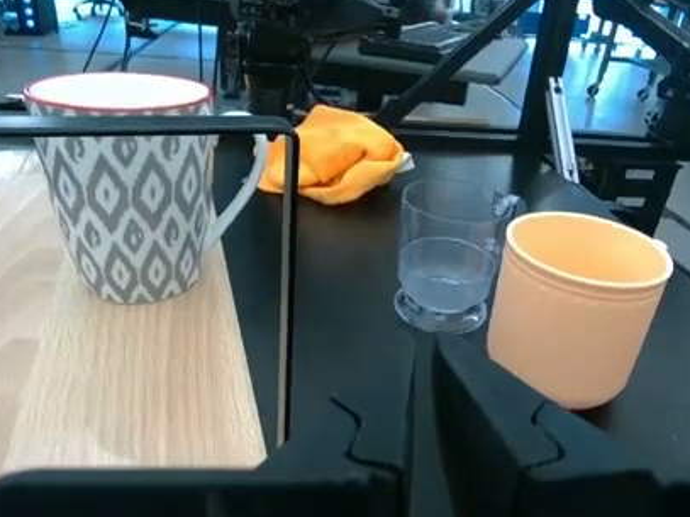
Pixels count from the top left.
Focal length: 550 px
Comparing point (38, 450) and point (687, 411), the more distant object is point (687, 411).
The distance between the lens and point (78, 282) is 0.31 metres.
The distance between the lens and point (124, 329) is 0.27 metres.
The distance separating point (39, 236) and point (319, 341) is roughly 0.19 metres.
The z-distance from the camera to point (319, 341) is 0.35 metres.
Between point (39, 236) and point (411, 44), the one lying at greater depth is point (411, 44).
